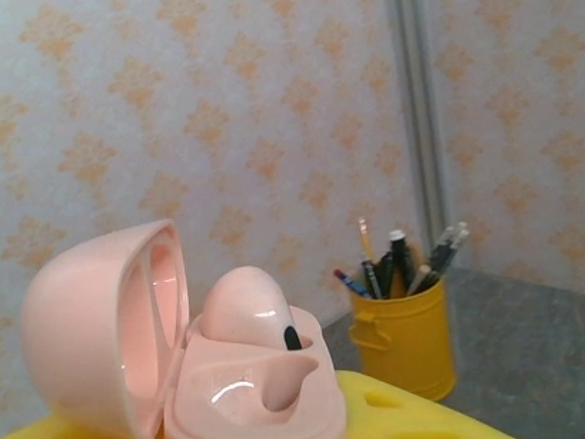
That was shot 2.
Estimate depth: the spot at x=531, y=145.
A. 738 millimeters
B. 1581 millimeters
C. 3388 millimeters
A.
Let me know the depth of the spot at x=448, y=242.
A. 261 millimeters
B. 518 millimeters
B.
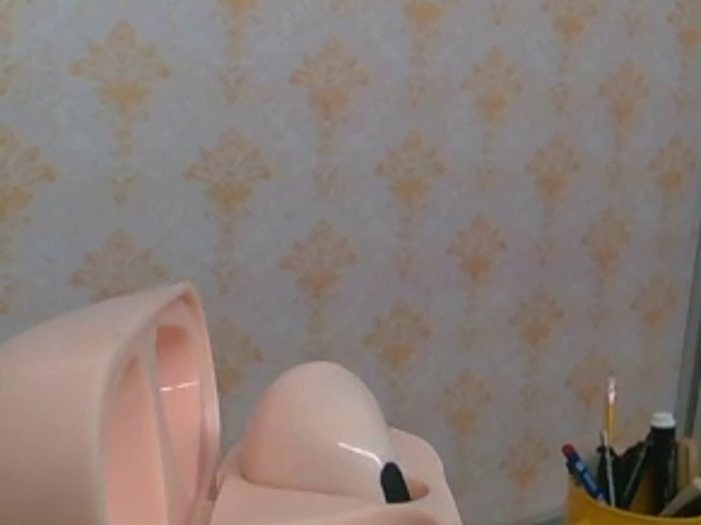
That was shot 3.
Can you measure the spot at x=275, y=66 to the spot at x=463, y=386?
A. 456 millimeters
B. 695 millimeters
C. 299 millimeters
C.
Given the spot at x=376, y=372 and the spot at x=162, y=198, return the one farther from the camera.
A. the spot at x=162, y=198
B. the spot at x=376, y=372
B.
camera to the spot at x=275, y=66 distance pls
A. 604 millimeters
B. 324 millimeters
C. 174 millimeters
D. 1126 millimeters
A.
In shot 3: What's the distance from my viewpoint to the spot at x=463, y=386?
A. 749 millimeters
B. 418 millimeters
A.
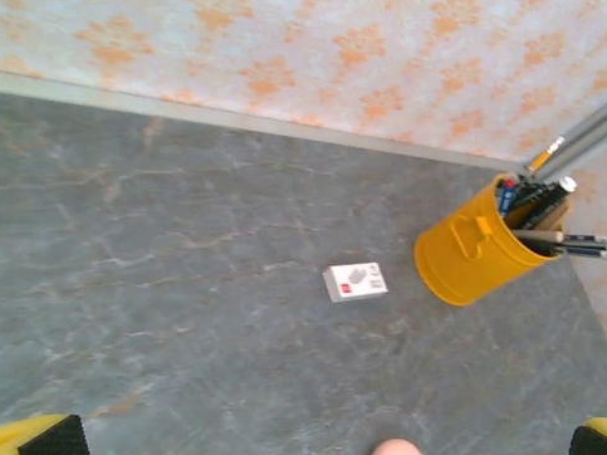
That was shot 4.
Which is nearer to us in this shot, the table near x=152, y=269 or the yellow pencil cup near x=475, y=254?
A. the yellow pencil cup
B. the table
B.
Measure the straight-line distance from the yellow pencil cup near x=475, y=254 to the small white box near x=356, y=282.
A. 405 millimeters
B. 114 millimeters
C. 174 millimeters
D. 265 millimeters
B.
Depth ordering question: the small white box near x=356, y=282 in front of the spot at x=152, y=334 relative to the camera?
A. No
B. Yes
A.
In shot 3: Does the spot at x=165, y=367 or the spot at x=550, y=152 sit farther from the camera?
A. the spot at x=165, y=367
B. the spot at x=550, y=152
B.
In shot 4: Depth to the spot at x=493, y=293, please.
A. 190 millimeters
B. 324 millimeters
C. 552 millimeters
C.
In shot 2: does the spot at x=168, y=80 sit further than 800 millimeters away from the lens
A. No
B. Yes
A.
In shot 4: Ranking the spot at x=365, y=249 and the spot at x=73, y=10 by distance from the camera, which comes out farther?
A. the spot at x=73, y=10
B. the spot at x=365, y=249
B.
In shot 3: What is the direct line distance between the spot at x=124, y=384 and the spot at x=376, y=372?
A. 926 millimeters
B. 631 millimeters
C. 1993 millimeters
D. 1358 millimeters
B.
